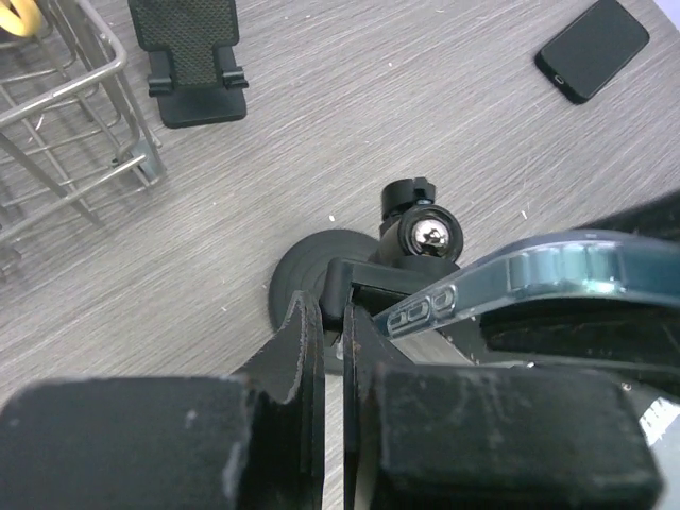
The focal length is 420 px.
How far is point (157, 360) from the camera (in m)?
0.295
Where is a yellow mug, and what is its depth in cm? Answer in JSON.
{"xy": [24, 23], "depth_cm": 27.2}
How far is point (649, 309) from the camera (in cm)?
7.2
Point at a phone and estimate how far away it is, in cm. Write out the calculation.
Pixel: (596, 47)
Endpoints: (569, 26), (615, 72)
Span in pixels = sqrt((615 - 569)^2 + (72 - 26)^2) = 65 px
Actual span: about 7.2 cm
Depth = focal length * actual span / span in pixels = 420 * 7.2 / 65 = 46.5 cm
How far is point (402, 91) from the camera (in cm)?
39.8
